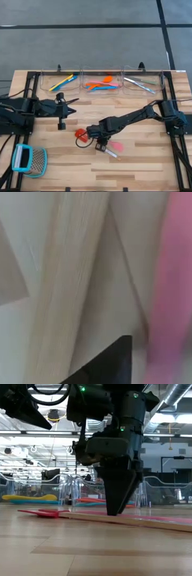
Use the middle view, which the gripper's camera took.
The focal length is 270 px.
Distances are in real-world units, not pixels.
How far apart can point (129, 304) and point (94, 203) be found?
0.040m

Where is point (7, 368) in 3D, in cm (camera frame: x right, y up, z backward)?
(-3.8, -3.6, -12.5)

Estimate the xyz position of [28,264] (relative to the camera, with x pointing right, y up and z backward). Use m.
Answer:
(-0.026, 0.009, -0.113)

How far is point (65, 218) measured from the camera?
0.105 metres

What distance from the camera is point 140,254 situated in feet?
0.332

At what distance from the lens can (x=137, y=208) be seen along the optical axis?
0.323 feet

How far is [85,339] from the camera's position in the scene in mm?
113

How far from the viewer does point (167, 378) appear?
4.24 inches

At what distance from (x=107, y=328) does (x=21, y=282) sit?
0.131ft

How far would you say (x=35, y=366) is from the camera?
12.1 centimetres

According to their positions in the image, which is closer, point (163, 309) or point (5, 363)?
point (163, 309)

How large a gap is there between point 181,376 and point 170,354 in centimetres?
1.1

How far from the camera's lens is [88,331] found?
4.41 inches

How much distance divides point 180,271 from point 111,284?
2.7cm

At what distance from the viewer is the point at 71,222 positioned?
0.344ft

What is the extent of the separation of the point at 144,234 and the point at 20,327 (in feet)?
0.212

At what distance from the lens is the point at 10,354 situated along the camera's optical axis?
0.123m

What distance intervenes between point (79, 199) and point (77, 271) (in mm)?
26

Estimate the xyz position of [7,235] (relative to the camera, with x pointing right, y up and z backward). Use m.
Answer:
(-0.034, 0.020, -0.113)
